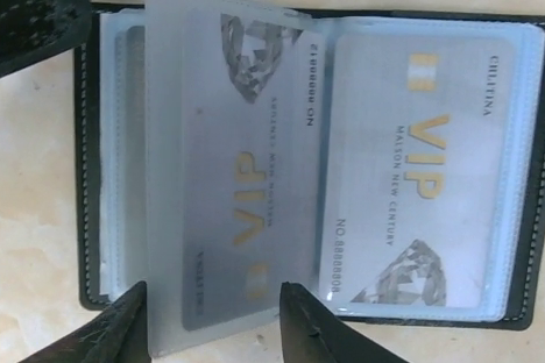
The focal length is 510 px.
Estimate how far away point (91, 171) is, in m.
0.167
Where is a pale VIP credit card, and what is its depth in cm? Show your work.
Position in the image: (422, 85)
Edge pixels: (407, 304), (426, 36)
Size in pixels = √((426 - 407)² + (304 - 36)²) = 269 px
Real size ≈ 8.5 cm
Depth = focal length × real size / size in pixels = 510 × 8.5 / 269 = 16.1 cm
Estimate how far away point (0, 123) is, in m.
0.174
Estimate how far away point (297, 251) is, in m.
0.166
